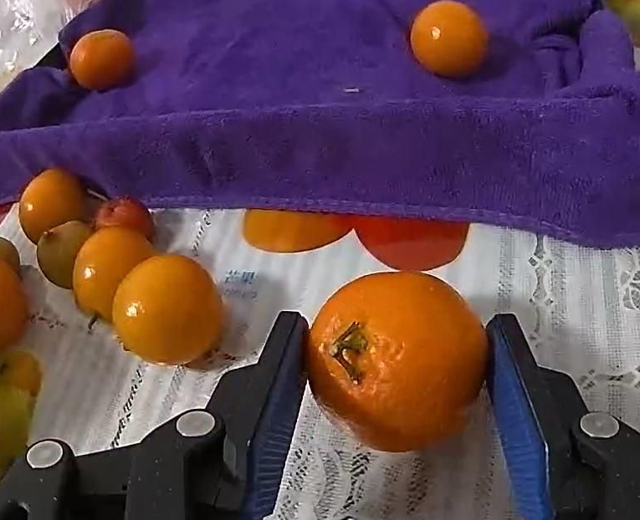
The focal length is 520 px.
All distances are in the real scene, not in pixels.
Let me check the distance from point <509, 336> to point <92, 192>.
=> Approximately 7.6 inches
How far does the camera sit from point <58, 129>?
=> Approximately 8.3 inches
Point <92, 192> nearer to the lens than point <97, 265>? Return a boolean.
=> False
Tell me the distance between the camera and point <6, 205>.
=> Approximately 10.3 inches
If I'm looking through this camera, how far away is point <509, 336>?
=> Approximately 4.1 inches
